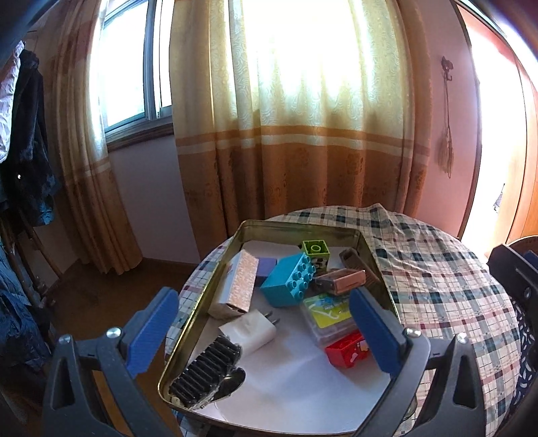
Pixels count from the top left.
**How far is the black comb at [195, 387] located from the teal block at [282, 288] (cm)? Round it. Spell it out.**
thirteen centimetres

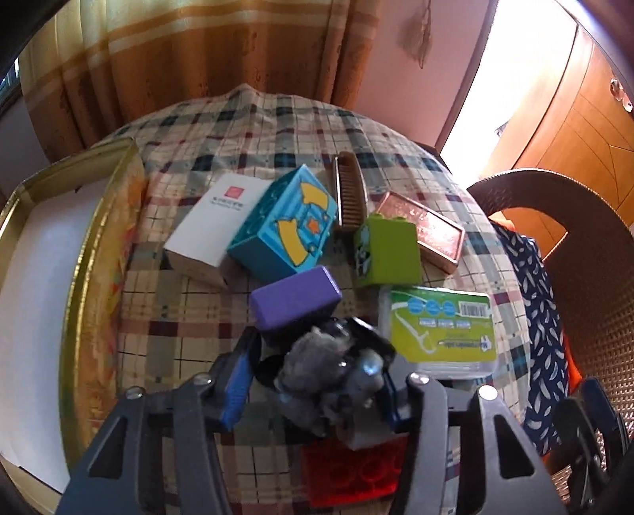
**How far is the purple block at [307, 294] located from the green block at [386, 244] (cm)? Round it. Spell it out.**
five centimetres

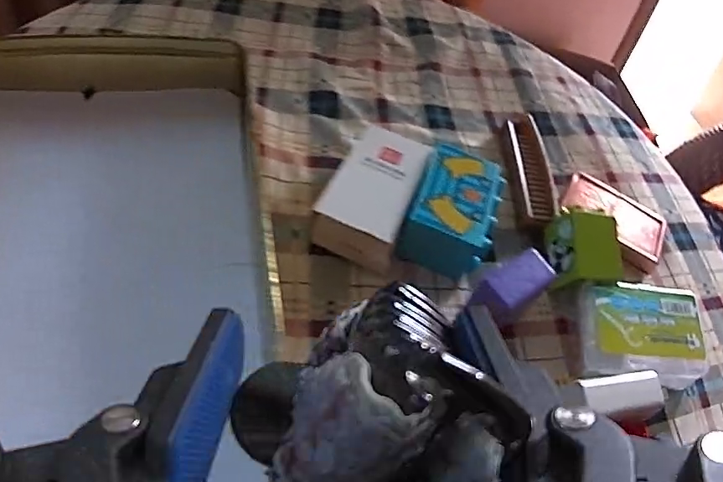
**How far is the teal box at [452, 211] located from the gold tray at [43, 64] (cm)? Round it. Spell it out.**
twenty-five centimetres

